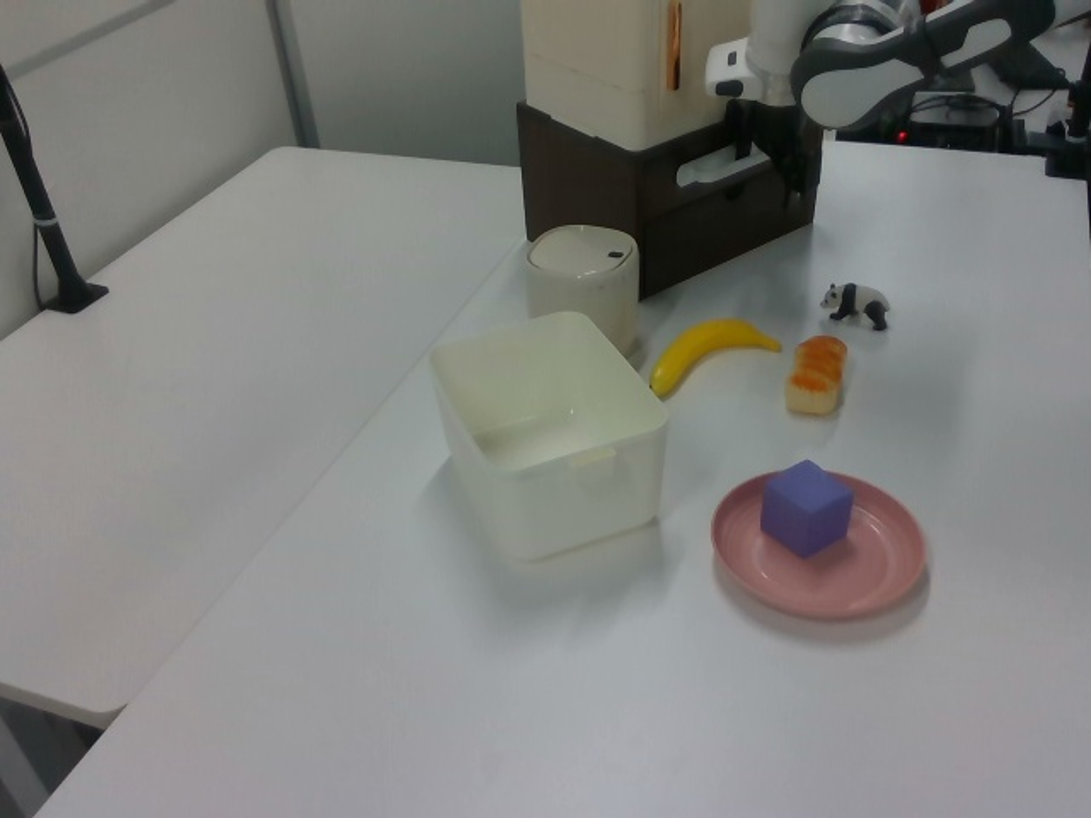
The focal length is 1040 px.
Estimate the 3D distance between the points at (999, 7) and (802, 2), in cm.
21.5
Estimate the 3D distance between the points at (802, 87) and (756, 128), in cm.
18.8
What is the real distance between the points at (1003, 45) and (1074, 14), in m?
0.063
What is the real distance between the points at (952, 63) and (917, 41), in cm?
3.9
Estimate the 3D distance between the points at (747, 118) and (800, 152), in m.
0.076
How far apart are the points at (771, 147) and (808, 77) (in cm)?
22.7
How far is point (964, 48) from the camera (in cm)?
96.6
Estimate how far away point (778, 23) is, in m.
1.106
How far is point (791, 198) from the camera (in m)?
1.326
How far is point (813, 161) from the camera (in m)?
1.260
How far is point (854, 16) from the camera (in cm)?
105.5
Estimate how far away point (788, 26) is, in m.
1.105
